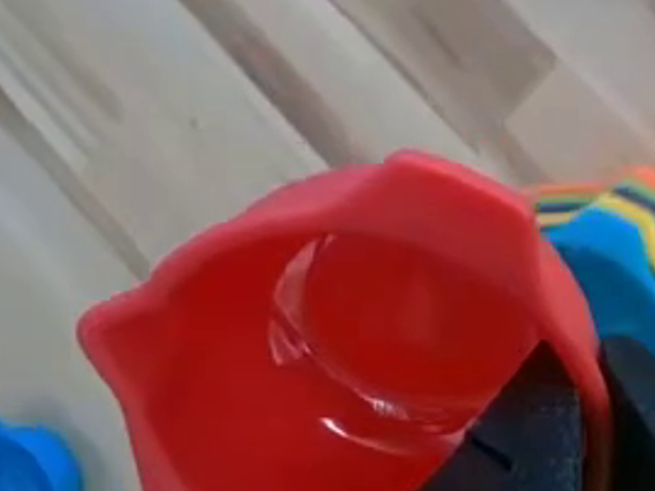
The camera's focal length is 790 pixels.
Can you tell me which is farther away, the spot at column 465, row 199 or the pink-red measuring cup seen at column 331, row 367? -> the pink-red measuring cup seen at column 331, row 367
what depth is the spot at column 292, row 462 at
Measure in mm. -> about 119mm
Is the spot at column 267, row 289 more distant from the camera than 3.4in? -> yes
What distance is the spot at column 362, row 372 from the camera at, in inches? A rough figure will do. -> about 5in
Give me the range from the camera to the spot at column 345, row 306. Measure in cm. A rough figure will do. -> about 12cm
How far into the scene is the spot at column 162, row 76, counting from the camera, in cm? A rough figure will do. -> about 33cm
